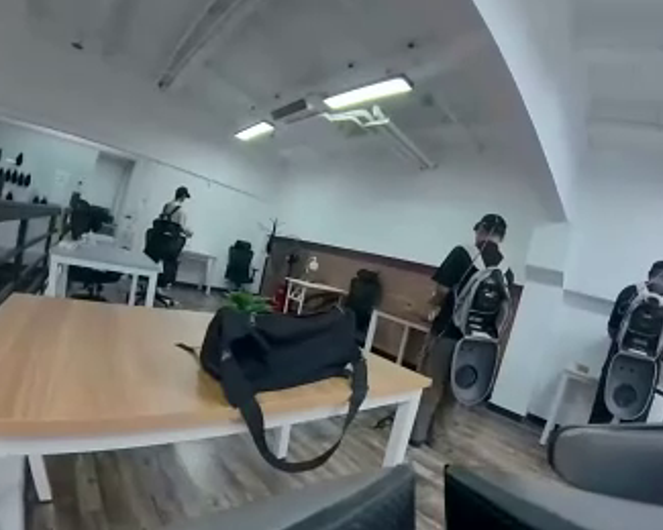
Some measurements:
Operator: Depth of pixel [631, 465] from the viewer?
Robot: Looks like 0.06 m.
Operator: Depth of pixel [294, 478] from the viewer?
Robot: Looks like 1.32 m.
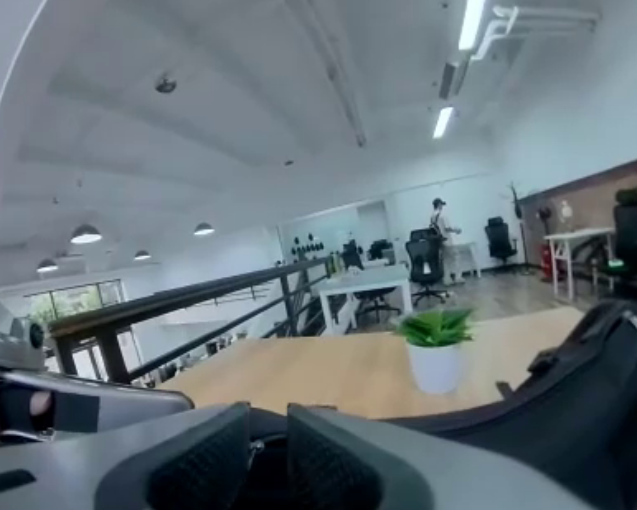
Operator: Depth of pixel [451, 266] from the viewer?
Robot: Looks like 4.65 m.
Operator: Depth of pixel [327, 288] from the viewer?
Robot: Looks like 2.28 m.
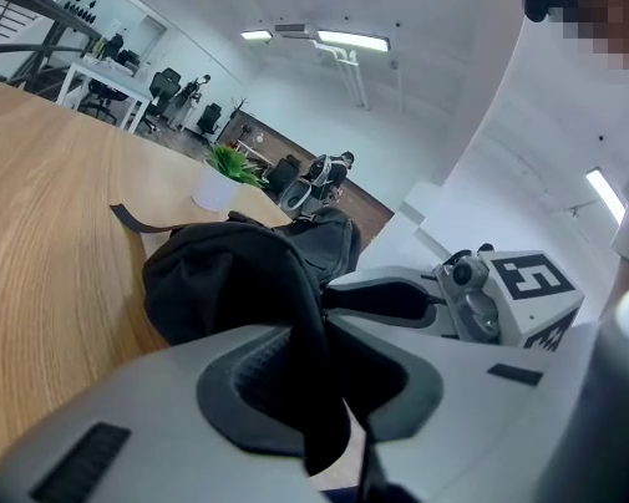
Operator: Depth of pixel [346, 71] from the viewer?
Robot: Looks like 2.11 m.
Operator: Depth of pixel [414, 258] from the viewer?
Robot: Looks like 2.62 m.
